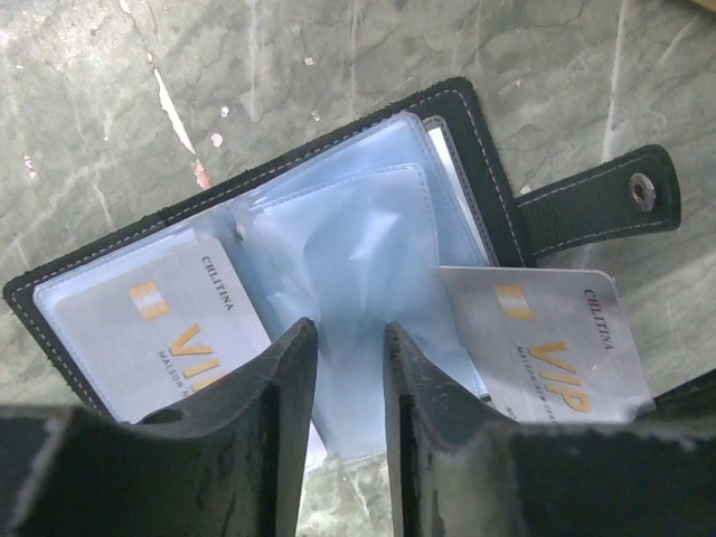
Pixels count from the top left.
If air were blown at the card holder near (x=483, y=235) from the outside inward toward the photo's middle, which way would the card holder near (x=483, y=235) be pushed, right or left?
=> left
Which way should the white credit card near (x=539, y=316) slide to reach the farther side edge of the photo, right or left?
=> left
Would you disagree or agree that, from the camera's view, the white VIP card near (x=161, y=329) is not on the gripper's left?
=> disagree
Shove the white credit card near (x=539, y=316) toward the white VIP card near (x=161, y=329): does it go right or left in this picture?
=> left
